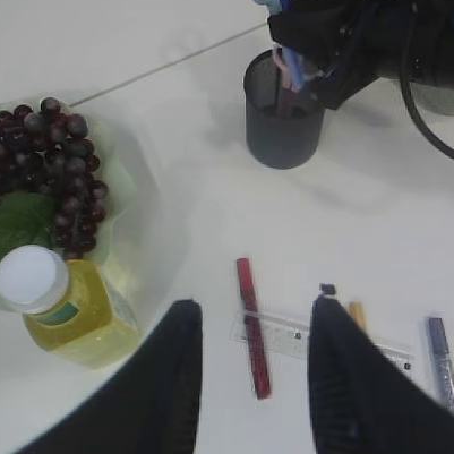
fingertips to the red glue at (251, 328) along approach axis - 34 centimetres
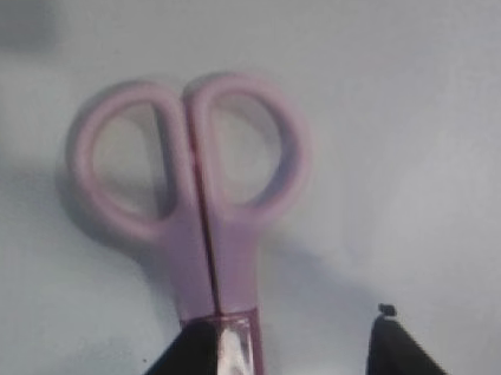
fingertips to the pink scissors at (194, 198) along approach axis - 3 centimetres
